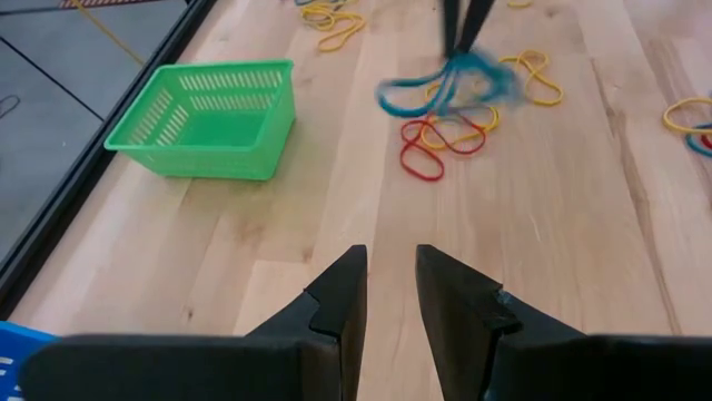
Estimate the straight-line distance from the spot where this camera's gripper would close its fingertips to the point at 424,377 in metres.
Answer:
0.15

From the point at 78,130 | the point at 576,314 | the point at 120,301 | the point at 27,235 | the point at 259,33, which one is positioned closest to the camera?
the point at 576,314

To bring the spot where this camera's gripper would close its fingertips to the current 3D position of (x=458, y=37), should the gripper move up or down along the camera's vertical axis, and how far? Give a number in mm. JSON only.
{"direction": "up", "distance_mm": 96}

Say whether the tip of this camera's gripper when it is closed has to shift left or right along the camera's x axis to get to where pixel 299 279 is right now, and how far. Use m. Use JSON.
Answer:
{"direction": "left", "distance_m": 0.055}

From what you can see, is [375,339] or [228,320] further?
[228,320]

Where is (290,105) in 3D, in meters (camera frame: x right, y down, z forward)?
(-0.066, -0.096, 0.351)

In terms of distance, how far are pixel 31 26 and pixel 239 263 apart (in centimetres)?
368.0

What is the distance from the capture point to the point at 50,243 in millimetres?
331

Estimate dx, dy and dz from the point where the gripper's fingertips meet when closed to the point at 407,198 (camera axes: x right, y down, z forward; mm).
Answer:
(30, -23, 186)

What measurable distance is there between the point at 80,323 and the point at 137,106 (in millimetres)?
197

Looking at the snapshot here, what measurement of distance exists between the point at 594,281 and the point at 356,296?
0.23 meters

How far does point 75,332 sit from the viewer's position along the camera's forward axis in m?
0.28

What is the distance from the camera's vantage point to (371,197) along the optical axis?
302 mm

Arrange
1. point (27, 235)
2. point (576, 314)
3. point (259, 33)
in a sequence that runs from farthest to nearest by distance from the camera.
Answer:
point (259, 33)
point (27, 235)
point (576, 314)

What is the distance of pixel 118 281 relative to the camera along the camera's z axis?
0.30m

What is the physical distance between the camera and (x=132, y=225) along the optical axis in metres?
0.33

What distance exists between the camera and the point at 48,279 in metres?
0.32

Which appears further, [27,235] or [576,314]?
[27,235]

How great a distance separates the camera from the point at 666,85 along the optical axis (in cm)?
31.2

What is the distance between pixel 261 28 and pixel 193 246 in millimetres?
327

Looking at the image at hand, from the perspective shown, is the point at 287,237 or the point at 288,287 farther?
the point at 287,237

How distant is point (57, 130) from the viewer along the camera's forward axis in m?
1.92

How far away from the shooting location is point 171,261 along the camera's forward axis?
30.2cm

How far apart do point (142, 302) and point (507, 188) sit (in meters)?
0.30

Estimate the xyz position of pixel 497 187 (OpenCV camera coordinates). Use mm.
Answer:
(110, -13, 286)

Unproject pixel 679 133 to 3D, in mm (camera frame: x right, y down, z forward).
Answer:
(255, -56, 285)

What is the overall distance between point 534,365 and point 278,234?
266 mm
